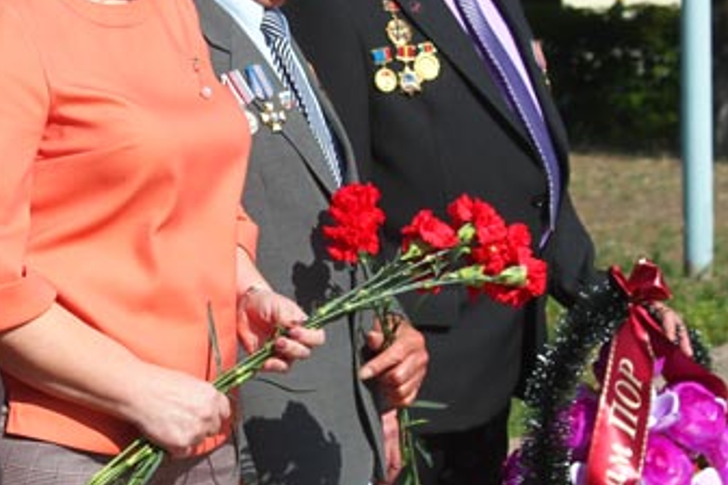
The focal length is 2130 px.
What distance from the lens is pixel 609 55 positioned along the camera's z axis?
22.6 meters

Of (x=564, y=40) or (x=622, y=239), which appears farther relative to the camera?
(x=564, y=40)

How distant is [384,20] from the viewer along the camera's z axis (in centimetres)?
445

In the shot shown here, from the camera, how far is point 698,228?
12.0 meters

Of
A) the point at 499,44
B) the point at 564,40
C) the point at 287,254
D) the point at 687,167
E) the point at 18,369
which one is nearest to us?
the point at 18,369

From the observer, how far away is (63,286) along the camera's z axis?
3243 mm

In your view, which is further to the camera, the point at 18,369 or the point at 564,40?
the point at 564,40

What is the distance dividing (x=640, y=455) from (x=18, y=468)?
1.39 m

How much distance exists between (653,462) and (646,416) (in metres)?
0.09

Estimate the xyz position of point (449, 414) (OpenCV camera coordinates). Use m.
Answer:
(0.18, 0.36, 4.47)

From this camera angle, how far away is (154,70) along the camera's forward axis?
3348mm

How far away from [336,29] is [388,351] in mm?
769

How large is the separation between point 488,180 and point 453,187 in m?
0.09

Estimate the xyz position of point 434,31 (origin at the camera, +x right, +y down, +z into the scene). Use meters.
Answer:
(0.15, -0.44, 4.48)

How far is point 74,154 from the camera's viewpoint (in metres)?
3.22

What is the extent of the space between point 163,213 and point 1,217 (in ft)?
0.91

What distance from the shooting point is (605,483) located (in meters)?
4.11

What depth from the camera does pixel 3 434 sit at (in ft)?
10.7

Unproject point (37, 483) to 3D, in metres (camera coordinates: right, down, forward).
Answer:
(-0.49, 0.37, 3.24)

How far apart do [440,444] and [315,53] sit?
87 centimetres

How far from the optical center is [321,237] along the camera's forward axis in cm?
394

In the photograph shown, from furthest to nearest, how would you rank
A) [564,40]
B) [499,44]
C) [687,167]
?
[564,40] > [687,167] > [499,44]

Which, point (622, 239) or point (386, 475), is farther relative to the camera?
point (622, 239)
